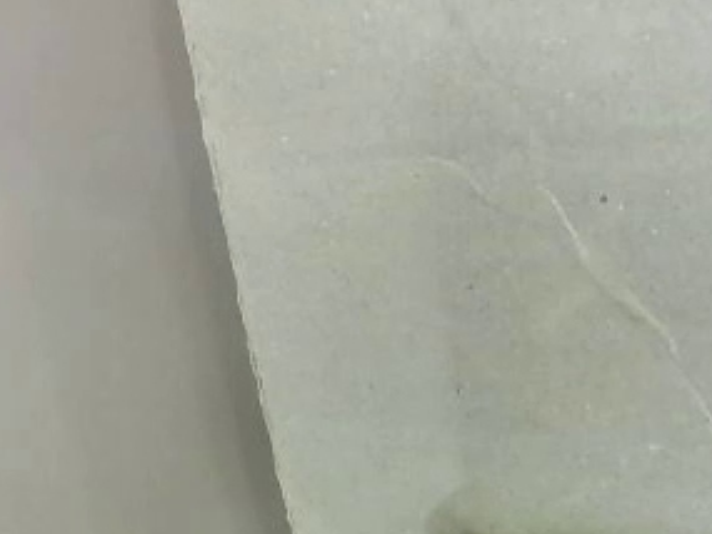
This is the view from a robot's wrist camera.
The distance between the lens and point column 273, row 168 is 146 mm.
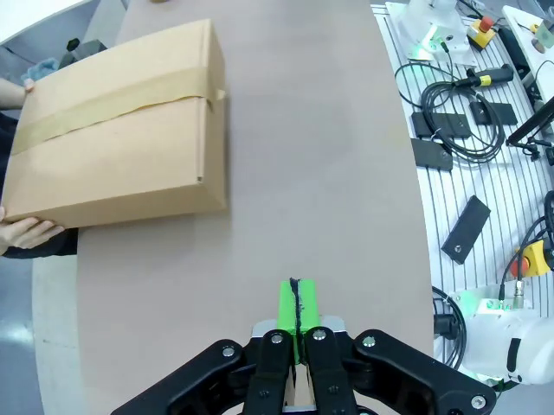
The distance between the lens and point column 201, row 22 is 370 mm.
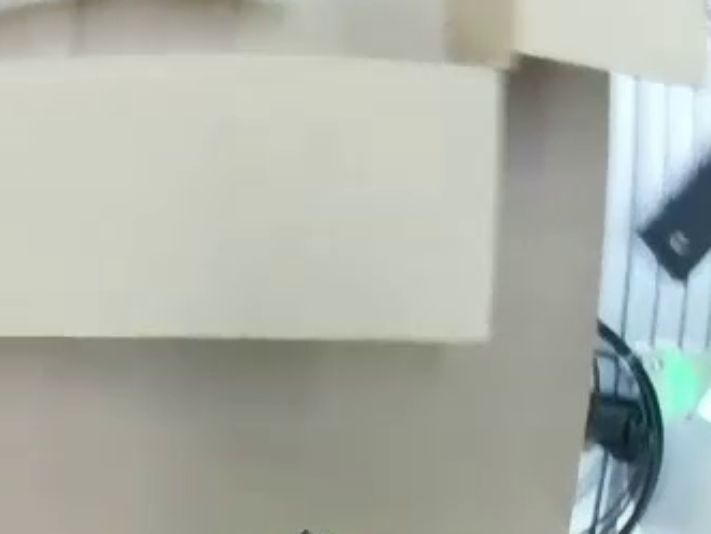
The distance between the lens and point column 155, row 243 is 342 mm.
